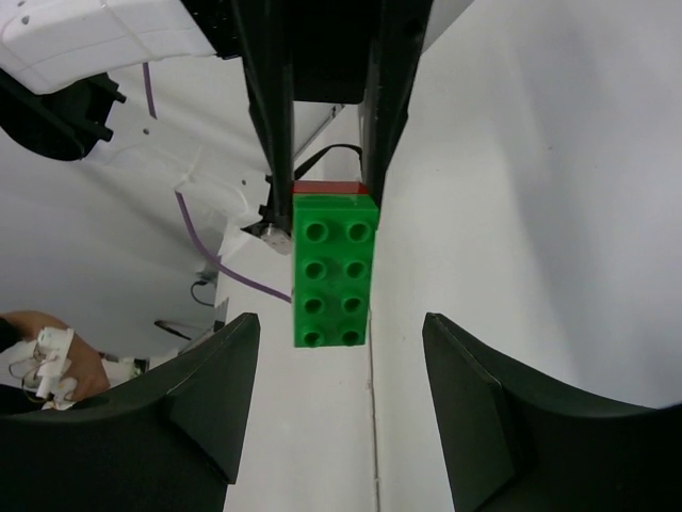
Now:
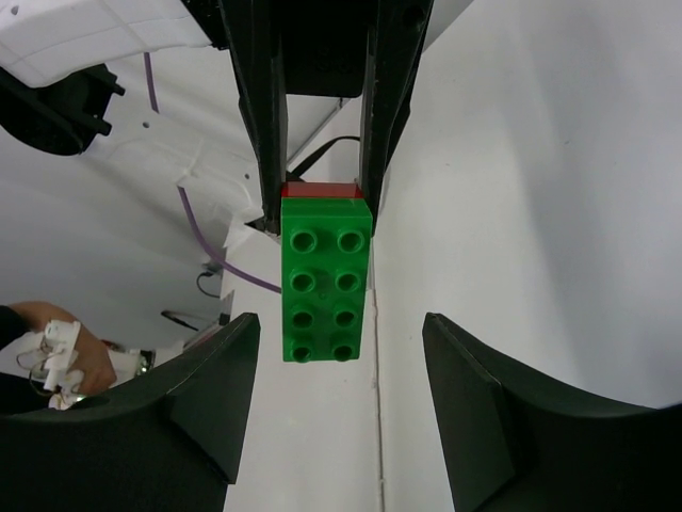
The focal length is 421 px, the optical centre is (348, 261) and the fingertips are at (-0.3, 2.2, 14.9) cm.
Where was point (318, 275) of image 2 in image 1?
[329, 264]
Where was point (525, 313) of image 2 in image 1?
[518, 313]
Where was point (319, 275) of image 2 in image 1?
[329, 264]
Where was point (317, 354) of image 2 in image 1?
[326, 339]
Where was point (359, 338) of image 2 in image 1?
[365, 325]
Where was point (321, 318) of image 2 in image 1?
[330, 304]
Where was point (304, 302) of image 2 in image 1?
[315, 289]
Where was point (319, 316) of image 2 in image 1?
[328, 302]
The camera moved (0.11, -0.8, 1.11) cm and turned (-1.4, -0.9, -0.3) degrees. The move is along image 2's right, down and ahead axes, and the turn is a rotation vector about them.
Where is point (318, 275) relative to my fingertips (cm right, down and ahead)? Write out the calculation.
Match in image 1: (329, 264)
Lens distortion: small
Corrected for the turn = (329, 264) rotated by (1.4, 0.9, 0.3) degrees = (336, 254)
Parallax in y = 254 - 275 = -21 px
Pixels from centre = 254 - 261 = -7 px
Depth = (focal length × move down - pixels from centre × move ahead) / parallax = (421 × (-0.8) - (-7) × 1.11) / (-21) = (-336.8 - (-7.77)) / (-21) = -329.03 / (-21) = 15.7 cm
Right of the camera = (x - centre x) × depth / focal length = (318 - 348) × 15.7 / 421 = -1.1 cm
Down from the camera = (y - centre y) × depth / focal length = (275 - 261) × 15.7 / 421 = 0.5 cm
Offset = (right, down, depth) - fingertips = (-1.1, 0.5, 15.7) - (-0.3, 2.2, 14.9) = (-0.8, -1.7, 0.8) cm
Between the fingers? no
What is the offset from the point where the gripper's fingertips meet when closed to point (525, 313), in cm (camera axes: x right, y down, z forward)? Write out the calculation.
Match in image 1: (518, 313)
Lens distortion: small
Corrected for the turn = (518, 313) rotated by (1.4, 0.9, 0.3) degrees = (525, 304)
Parallax in y = 304 - 313 = -9 px, too small to triangulate
Depth ≈ 36.6 cm
Right of the camera = (x - centre x) × depth / focal length = (525 - 348) × 36.6 / 421 = 15.4 cm
Down from the camera = (y - centre y) × depth / focal length = (313 - 261) × 36.6 / 421 = 4.5 cm
Offset = (right, down, depth) - fingertips = (15.4, 4.5, 36.6) - (-0.3, 2.2, 14.9) = (15.7, 2.3, 21.7) cm
Between the fingers? no
